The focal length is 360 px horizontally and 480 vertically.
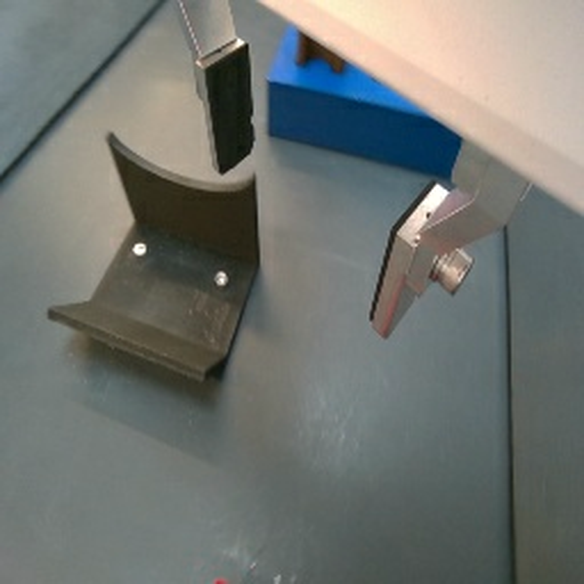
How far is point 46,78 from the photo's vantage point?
0.39 meters

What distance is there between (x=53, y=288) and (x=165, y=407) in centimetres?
13.4

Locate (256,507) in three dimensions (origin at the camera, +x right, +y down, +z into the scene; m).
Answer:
(-0.018, 0.104, 0.227)

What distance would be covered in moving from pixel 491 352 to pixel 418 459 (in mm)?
94

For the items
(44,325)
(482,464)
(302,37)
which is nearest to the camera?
(482,464)

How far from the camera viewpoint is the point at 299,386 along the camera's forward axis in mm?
263

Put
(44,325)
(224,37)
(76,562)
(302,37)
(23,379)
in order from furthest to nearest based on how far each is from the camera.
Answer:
(302,37), (44,325), (23,379), (76,562), (224,37)

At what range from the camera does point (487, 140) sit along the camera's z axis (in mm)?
68

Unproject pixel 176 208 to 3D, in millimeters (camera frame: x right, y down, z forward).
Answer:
(-89, -51, 292)

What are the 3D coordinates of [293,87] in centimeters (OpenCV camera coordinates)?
(0.7, -15.0, 34.7)

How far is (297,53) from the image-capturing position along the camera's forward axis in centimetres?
35.7

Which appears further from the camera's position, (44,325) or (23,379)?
(44,325)

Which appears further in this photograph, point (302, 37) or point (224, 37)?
point (302, 37)

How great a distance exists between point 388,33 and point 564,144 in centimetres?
3.6

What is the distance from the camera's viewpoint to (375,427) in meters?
0.25

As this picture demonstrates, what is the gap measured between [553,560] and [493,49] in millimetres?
227

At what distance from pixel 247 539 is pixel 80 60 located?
0.44m

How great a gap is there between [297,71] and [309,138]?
0.165 feet

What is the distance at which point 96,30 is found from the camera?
1.441 feet

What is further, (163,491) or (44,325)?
(44,325)

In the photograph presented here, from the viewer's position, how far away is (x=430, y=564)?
21.4cm

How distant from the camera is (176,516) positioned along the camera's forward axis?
223mm

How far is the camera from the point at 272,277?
0.31 m
